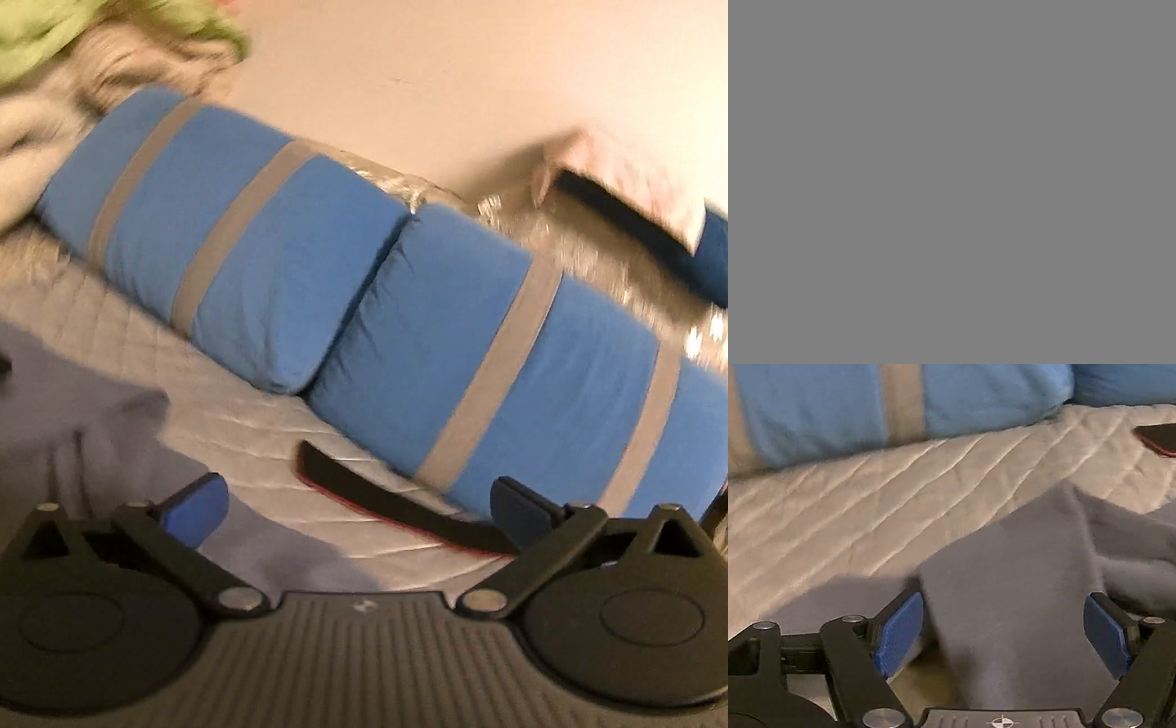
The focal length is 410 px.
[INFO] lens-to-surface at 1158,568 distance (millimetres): 235
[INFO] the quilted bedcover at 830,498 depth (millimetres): 410
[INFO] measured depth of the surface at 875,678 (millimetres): 77
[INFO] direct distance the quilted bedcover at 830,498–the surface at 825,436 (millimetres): 75
